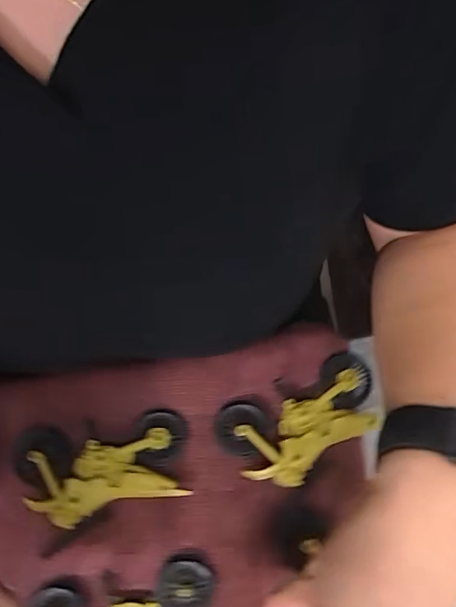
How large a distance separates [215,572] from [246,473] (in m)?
0.067

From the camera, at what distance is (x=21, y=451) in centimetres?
33.5

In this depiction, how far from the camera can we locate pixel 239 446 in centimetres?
33.8

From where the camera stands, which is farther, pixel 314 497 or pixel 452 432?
pixel 314 497

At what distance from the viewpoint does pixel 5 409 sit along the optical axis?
336 millimetres

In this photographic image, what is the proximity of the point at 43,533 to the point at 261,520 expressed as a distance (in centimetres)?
15.0

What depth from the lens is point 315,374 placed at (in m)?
0.353

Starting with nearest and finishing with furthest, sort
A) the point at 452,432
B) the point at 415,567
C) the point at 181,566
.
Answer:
1. the point at 415,567
2. the point at 452,432
3. the point at 181,566

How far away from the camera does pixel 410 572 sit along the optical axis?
20.2 cm

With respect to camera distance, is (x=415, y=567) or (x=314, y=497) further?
(x=314, y=497)

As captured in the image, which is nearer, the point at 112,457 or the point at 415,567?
the point at 415,567

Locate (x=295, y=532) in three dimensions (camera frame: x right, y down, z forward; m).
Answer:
(0.046, 0.158, 0.328)

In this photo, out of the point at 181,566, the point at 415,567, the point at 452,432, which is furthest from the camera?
the point at 181,566

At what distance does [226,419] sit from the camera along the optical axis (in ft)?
1.121

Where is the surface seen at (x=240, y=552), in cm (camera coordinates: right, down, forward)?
(0.9, 17.0, 32.7)

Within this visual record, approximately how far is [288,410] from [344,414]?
39 mm

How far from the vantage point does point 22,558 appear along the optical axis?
0.315 metres

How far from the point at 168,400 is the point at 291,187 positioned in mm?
175

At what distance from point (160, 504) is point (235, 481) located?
0.054 meters

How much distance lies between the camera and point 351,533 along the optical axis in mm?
225

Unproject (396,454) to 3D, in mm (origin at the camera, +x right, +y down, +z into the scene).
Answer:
(82, 74, 233)

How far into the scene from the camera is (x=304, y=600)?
232mm
